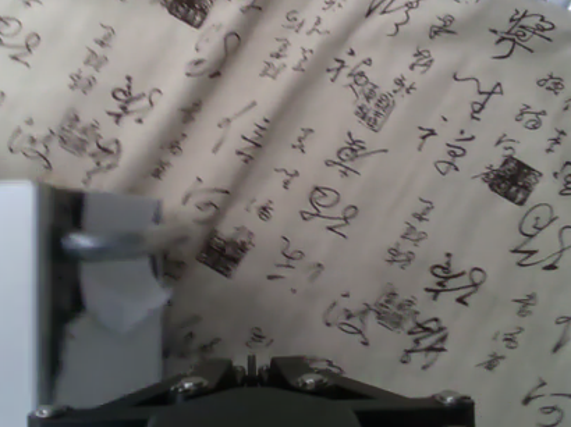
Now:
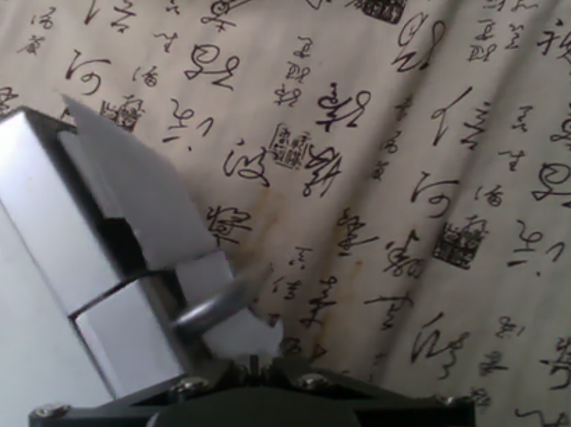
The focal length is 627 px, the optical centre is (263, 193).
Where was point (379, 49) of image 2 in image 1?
[178, 50]
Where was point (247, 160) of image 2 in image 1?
[33, 140]
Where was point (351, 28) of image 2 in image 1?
[155, 25]
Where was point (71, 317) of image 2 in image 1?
out of view
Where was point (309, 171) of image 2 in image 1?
[93, 160]
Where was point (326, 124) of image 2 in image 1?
[116, 116]
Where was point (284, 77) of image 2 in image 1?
[82, 62]
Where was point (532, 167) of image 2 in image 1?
[304, 188]
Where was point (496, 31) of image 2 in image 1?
[289, 51]
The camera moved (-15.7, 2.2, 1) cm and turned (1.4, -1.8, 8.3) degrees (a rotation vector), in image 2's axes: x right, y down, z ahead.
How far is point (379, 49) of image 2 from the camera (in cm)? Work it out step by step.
In image 1: (178, 50)
Lens distortion: small
With the camera's turn undone = (178, 50) rotated by (-1.4, 1.8, -8.3) degrees = (180, 79)
Shift in x = 180 − 379 = -199 px
Pixels from centre = 180 − 263 = -83 px
Depth = (focal length × move right − pixels from centre × move ahead) ÷ shift = (627 × (-15.7) − (-83) × 1) ÷ (-199) = (-9843.9 − (-83)) ÷ (-199) = -9760.9 ÷ (-199) = 49.0 cm
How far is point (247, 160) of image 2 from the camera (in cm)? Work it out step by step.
In image 1: (33, 140)
Lens distortion: small
With the camera's turn undone = (33, 140) rotated by (-1.4, 1.8, -8.3) degrees = (51, 188)
Shift in x = 51 − 247 = -196 px
Pixels from centre = 51 − 263 = -212 px
Depth = (focal length × move right − pixels from centre × move ahead) ÷ shift = (627 × (-15.7) − (-212) × 1) ÷ (-196) = (-9843.9 − (-212)) ÷ (-196) = -9631.9 ÷ (-196) = 49.1 cm
